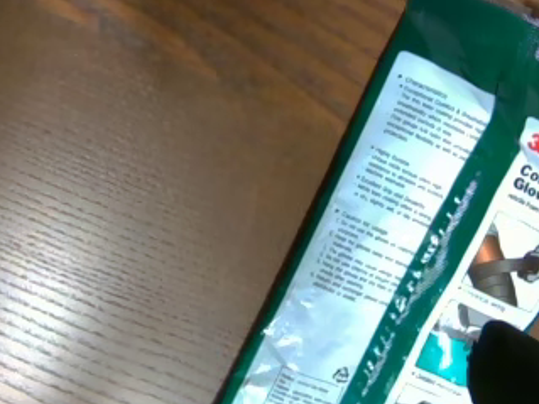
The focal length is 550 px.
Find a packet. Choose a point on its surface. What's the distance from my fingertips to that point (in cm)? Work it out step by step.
Where the fingertips would meet: pixel (215, 351), depth ≈ 9.5 cm
Packet: pixel (499, 124), depth ≈ 25.5 cm
Forward = object depth − fingertip depth = 25.5 − 9.5 = 16.0 cm
Right of the fingertips ≈ 13.1 cm
Down from the fingertips ≈ -4.9 cm
Distance = √(forward² + right² + down²) = √(16.0² + 13.1² + (-4.9)²) = 21.3 cm
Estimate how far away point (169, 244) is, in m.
0.26
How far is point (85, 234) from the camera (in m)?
0.26
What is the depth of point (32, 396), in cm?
26.3
